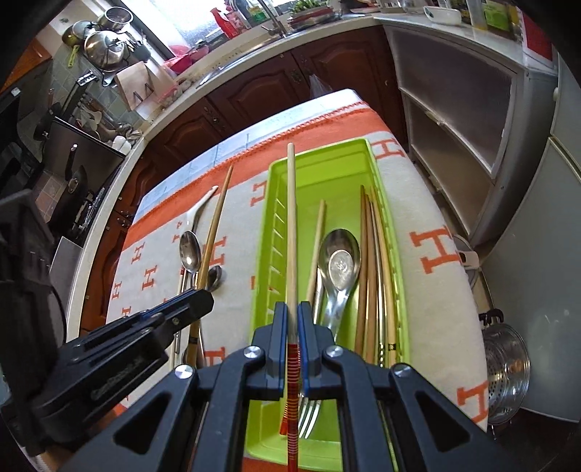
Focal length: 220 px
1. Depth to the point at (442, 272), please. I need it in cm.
16.1
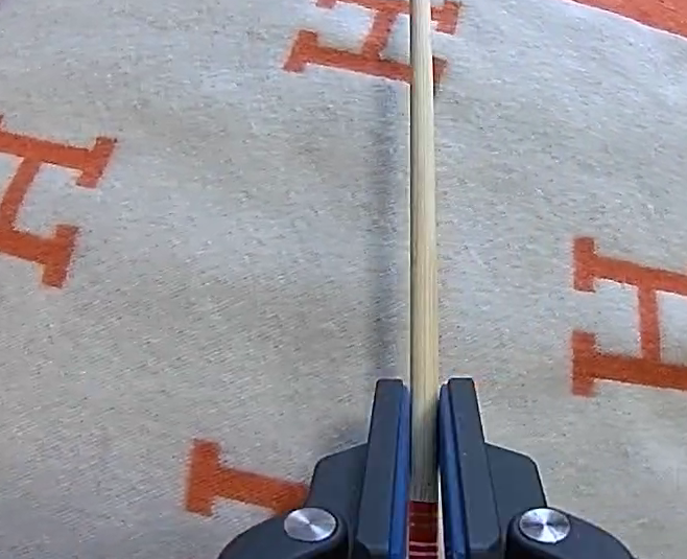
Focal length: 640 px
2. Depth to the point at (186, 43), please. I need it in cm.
18.1
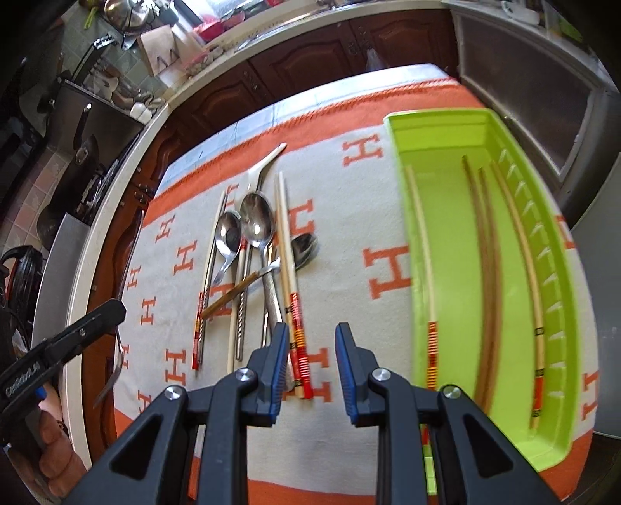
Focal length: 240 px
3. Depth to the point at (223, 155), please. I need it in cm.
36.9
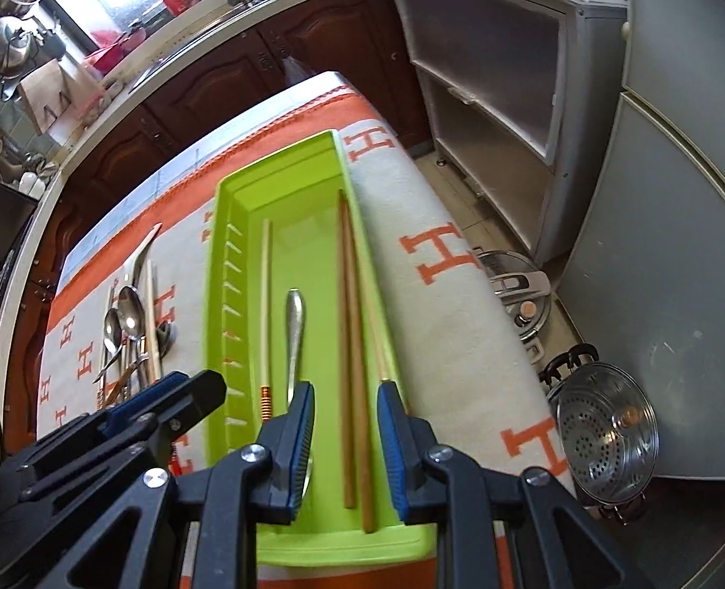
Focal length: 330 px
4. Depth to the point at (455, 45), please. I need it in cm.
53.9
